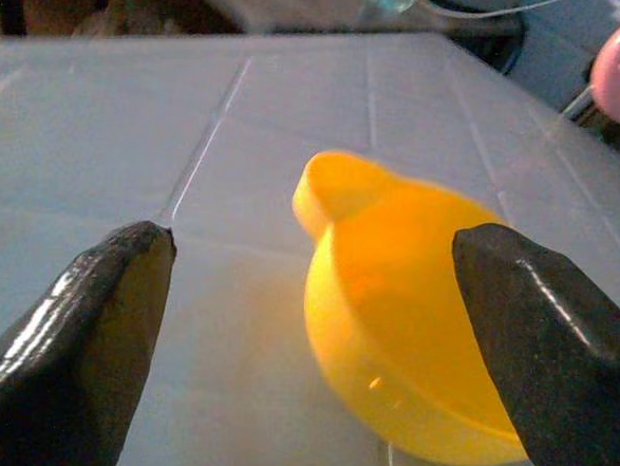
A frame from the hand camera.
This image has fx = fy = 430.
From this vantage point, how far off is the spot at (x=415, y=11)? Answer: 0.542 m.
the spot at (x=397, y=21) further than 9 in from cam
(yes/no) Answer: Yes.
